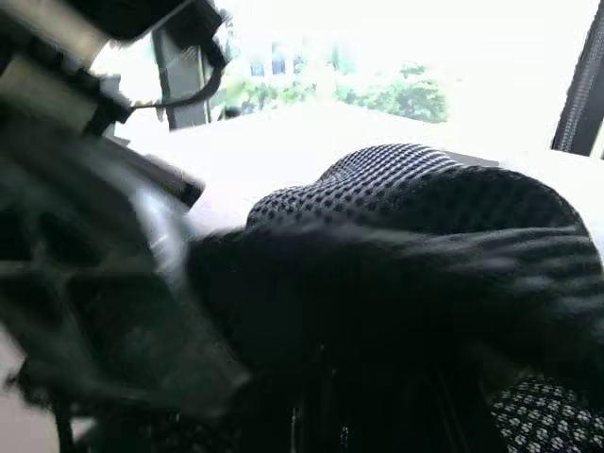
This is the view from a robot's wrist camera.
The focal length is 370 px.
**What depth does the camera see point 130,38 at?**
11 cm

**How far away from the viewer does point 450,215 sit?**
7 cm

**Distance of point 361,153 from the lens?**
11 cm

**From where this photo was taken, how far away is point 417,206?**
7 cm

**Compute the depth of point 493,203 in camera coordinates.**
7 cm

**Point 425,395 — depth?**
6 cm

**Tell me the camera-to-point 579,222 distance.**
8 cm

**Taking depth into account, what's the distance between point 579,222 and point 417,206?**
4 cm

